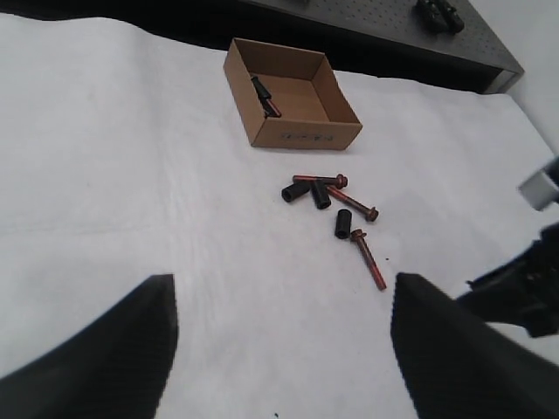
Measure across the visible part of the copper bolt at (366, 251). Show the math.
Physical size ≈ 7.4 cm
Edge pixels: (354, 230), (386, 286)
Size in pixels = √((386 − 354)² + (286 − 230)²) = 64 px
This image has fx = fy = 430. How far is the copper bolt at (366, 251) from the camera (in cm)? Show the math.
Distance from the camera = focal length × physical size / size in pixels = 430 × 7.4 / 64 = 49.7 cm
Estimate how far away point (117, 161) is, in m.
0.460
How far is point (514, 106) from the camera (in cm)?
97.4
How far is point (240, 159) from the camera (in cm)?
53.5
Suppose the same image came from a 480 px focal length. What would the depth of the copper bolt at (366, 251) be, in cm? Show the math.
Distance from the camera = focal length × physical size / size in pixels = 480 × 7.4 / 64 = 55.5 cm
